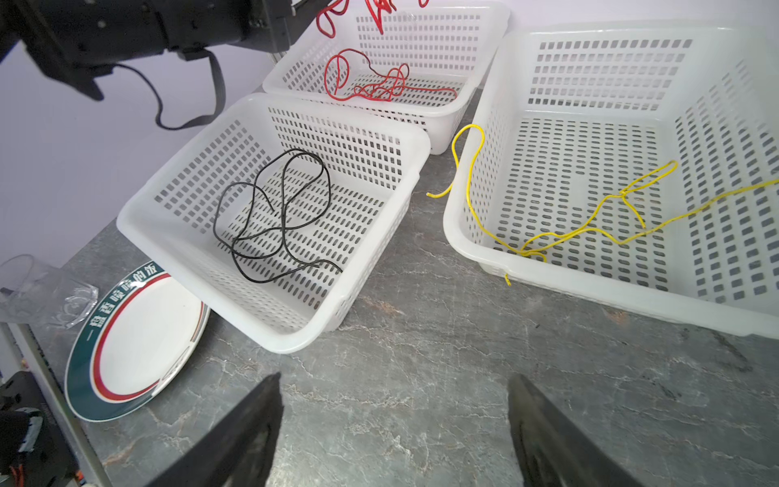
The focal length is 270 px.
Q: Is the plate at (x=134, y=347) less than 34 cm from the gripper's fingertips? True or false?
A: False.
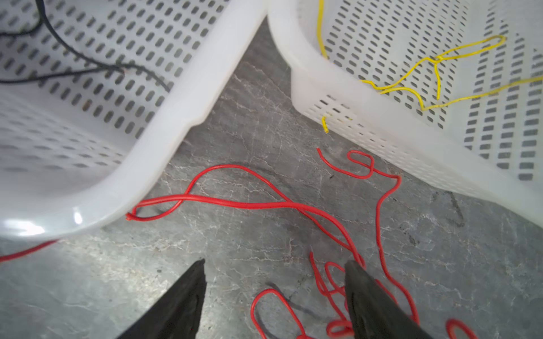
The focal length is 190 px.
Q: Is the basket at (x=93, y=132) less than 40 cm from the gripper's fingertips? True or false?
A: True.
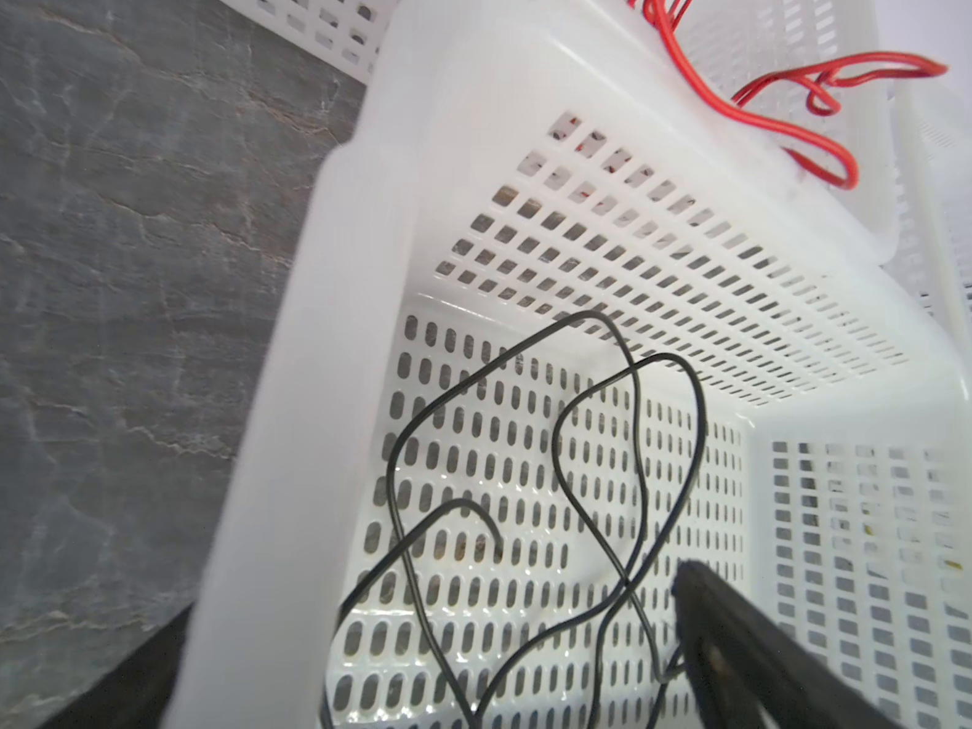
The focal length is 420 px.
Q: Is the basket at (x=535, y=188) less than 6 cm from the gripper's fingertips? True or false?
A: False.
